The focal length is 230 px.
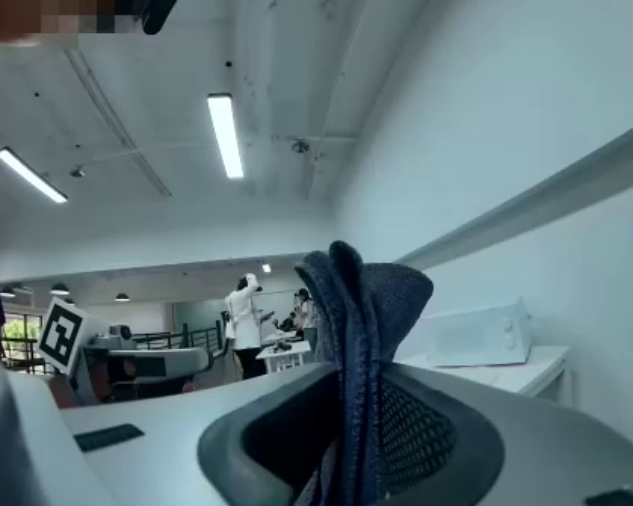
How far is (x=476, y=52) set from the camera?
823mm

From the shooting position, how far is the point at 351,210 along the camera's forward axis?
3.249m

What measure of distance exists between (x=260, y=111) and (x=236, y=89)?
359mm

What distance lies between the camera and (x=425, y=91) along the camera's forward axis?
1334mm

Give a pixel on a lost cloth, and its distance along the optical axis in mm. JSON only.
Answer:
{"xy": [363, 307], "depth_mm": 94}

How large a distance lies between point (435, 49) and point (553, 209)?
1338 mm

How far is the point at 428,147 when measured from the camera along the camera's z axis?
55.85 inches

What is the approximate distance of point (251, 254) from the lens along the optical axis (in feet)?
12.901

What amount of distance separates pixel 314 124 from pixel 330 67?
0.787m

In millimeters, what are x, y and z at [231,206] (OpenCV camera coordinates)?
(-1546, -837, 4080)

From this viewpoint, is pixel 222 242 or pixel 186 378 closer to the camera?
pixel 186 378

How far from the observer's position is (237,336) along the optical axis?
103.14 inches

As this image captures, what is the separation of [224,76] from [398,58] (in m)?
1.733

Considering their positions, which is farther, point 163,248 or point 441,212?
point 163,248

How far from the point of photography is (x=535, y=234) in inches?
33.48

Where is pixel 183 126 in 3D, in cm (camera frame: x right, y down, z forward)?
(-172.4, -156.3, 253.8)

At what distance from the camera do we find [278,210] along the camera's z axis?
163.91 inches

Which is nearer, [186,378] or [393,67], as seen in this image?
[186,378]
